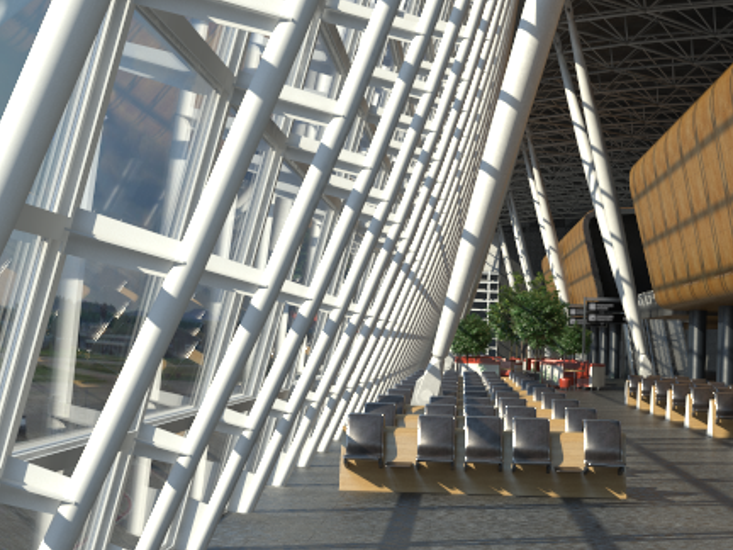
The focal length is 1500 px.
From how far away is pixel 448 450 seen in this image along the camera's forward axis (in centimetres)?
1686

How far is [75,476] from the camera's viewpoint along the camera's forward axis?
6413mm

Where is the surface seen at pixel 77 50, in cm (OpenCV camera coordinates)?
(-71, -55, 374)

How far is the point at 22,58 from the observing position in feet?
18.3

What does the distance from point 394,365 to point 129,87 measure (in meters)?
29.1

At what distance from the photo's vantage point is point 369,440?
1691 cm

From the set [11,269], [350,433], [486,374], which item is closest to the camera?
[11,269]

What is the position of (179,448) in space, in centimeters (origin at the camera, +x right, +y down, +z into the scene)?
(-115, 107, 915)

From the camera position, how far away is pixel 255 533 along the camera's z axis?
1295cm

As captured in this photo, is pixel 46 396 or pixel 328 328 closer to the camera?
pixel 46 396

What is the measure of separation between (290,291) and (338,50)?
104 inches

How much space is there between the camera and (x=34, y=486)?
6.47 metres

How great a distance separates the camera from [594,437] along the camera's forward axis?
16.8 metres

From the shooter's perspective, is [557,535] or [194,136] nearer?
[194,136]

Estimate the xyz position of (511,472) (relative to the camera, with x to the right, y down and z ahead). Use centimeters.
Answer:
(165, 225, 1685)

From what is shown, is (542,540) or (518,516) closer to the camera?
(542,540)

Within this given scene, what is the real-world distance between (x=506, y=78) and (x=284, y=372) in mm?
12955

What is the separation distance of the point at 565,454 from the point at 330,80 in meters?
5.46

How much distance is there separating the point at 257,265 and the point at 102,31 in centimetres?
625

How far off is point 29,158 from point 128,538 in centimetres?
687

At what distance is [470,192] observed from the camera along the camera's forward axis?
3879cm

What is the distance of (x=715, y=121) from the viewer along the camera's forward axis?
117 ft

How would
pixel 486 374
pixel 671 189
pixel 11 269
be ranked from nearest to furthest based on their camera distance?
1. pixel 11 269
2. pixel 486 374
3. pixel 671 189
